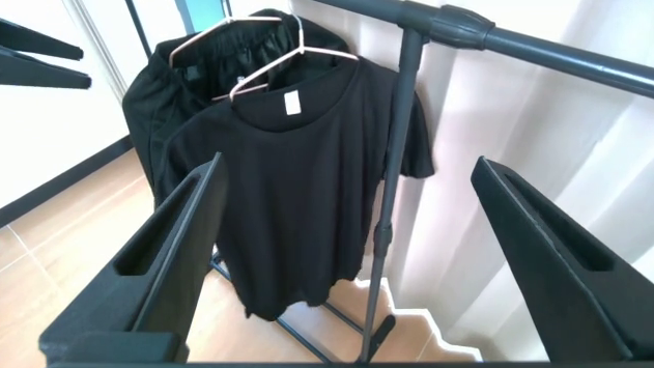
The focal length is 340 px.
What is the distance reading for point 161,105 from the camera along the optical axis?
1.908 feet

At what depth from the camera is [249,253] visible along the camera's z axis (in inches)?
24.67

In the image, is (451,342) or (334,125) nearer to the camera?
(334,125)

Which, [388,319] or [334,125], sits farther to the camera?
[388,319]

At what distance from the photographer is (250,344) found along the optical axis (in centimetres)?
119.6

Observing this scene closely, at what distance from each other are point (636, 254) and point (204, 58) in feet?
2.71

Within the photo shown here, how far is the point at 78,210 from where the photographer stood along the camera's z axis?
1.58 metres

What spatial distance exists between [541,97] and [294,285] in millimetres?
619

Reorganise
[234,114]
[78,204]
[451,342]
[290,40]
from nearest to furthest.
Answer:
[234,114] < [290,40] < [451,342] < [78,204]

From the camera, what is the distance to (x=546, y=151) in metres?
0.58

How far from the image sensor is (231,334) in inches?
47.92

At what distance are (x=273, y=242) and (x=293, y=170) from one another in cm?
16.1

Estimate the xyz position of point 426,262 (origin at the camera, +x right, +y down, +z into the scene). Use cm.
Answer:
(30.2, 23.8, 101.1)

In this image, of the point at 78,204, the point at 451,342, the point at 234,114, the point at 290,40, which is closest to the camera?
the point at 234,114

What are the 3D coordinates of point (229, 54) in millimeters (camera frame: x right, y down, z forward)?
(-171, -229, 585)

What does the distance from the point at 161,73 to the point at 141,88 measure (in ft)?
0.15

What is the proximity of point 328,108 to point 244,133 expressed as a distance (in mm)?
132

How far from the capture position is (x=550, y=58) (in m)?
0.26

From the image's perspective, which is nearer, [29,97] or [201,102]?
[201,102]

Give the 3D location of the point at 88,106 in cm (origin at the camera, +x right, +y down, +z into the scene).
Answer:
(-121.7, -39.8, 168.1)

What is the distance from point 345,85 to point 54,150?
1.79 meters

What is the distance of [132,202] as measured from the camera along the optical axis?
162.0 cm

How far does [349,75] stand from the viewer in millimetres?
499
